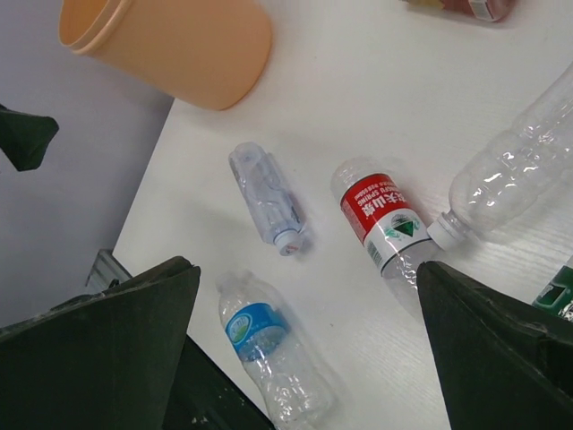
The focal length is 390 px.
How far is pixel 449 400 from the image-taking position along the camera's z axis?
0.113 m

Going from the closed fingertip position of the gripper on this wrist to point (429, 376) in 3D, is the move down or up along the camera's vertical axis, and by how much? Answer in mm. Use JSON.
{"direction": "down", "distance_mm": 140}

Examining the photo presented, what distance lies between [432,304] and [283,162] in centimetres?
45.9

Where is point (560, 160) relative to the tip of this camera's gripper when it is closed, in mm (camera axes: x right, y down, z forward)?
(212, -61, 144)

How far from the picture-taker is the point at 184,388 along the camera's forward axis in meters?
0.598

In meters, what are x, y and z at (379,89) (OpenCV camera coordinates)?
(0.119, -0.160, 0.484)

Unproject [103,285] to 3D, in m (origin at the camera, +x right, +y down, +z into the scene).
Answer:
(-0.389, 0.150, 0.849)

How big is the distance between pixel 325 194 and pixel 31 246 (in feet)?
2.124

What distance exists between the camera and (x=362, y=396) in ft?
1.339

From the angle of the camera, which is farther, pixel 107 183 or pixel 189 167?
pixel 107 183

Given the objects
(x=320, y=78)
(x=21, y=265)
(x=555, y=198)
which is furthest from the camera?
(x=21, y=265)

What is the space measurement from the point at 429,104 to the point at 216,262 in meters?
0.389

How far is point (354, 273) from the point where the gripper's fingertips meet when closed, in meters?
0.311

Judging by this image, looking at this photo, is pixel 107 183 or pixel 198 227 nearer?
pixel 198 227

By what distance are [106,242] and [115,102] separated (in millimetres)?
308

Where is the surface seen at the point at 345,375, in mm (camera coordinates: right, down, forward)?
(66, 179, 426)

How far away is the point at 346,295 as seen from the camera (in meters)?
0.449

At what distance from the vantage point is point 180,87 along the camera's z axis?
61.7 cm

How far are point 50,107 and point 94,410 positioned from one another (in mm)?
813

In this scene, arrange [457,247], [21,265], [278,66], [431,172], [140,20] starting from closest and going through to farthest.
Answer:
[457,247] → [431,172] → [140,20] → [278,66] → [21,265]

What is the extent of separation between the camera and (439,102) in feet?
1.392

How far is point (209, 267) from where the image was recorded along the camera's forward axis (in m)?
0.628

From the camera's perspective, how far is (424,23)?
1.511 feet

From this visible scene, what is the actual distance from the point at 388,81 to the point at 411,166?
0.124m

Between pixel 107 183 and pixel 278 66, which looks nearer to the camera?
pixel 278 66

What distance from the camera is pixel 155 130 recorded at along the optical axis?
87.0 centimetres

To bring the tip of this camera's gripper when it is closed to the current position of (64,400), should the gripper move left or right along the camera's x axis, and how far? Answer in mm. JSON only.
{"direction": "left", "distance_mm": 48}
